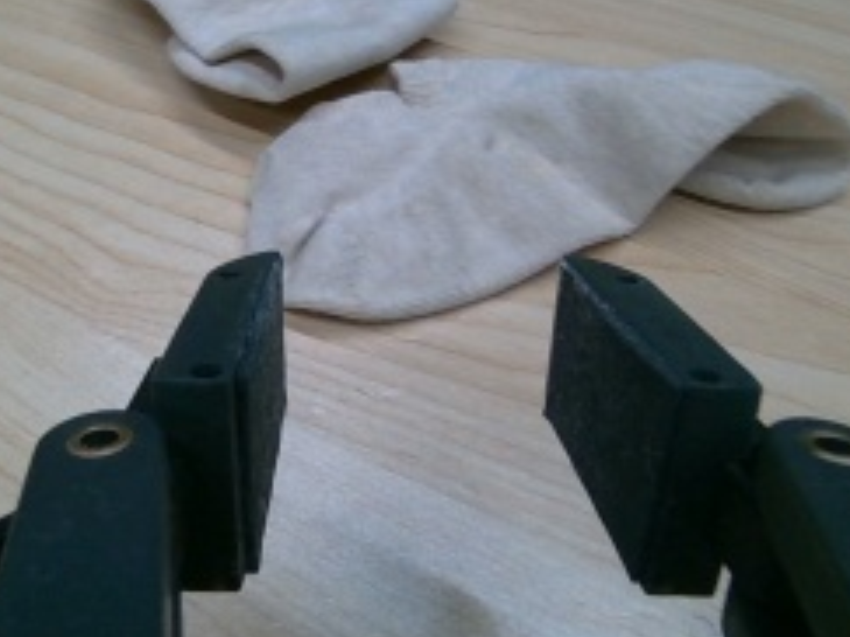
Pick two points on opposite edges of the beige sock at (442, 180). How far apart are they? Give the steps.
Actual span ≈ 13.4 cm
Edges: (250, 235), (795, 80)
Span in the image = sqrt((795 - 250)^2 + (235 - 80)^2) = 567 px
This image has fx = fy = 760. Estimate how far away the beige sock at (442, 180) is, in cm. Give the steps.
Distance = focal length * actual span / span in the image = 760 * 13.4 / 567 = 18.0 cm
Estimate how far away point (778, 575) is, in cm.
6.6
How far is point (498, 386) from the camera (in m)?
0.153
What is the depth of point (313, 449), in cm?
14.1
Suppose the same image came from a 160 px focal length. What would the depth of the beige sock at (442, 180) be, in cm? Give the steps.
Distance = focal length * actual span / span in the image = 160 * 13.4 / 567 = 3.8 cm
